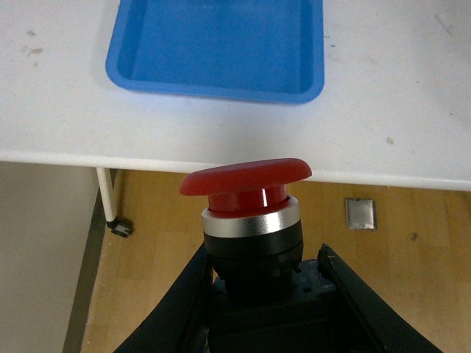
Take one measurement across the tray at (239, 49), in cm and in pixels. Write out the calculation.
Actual span ~ 27.0 cm
Edges: (108, 51), (323, 51)
Span in the image = 323 - 108 = 215 px
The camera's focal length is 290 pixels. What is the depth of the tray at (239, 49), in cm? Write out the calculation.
Depth = focal length * actual span / span in the image = 290 * 27.0 / 215 = 36.4 cm
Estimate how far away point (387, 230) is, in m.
1.184
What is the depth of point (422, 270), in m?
1.141
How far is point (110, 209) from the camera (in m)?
1.077
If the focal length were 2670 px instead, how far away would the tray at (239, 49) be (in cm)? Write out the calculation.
Depth = focal length * actual span / span in the image = 2670 * 27.0 / 215 = 335.3 cm
